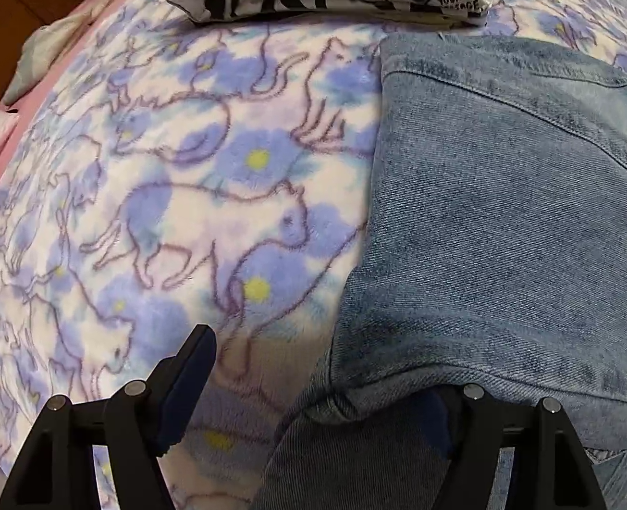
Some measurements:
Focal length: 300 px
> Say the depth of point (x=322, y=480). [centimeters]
Estimated at 10 centimeters.
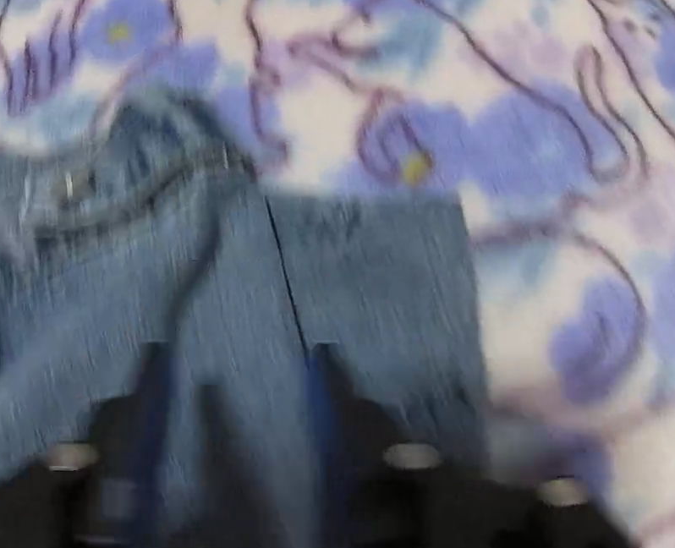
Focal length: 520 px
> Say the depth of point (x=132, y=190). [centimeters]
Estimated at 15 centimeters.
